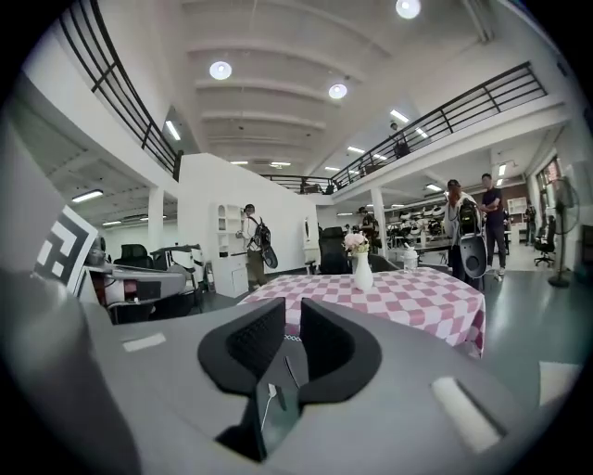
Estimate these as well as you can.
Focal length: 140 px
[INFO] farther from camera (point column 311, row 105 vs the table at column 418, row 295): point column 311, row 105
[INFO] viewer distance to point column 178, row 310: 1.06 m
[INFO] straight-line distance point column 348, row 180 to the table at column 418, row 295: 5.47 m
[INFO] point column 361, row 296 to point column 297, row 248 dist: 3.34 m
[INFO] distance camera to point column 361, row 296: 0.61 m
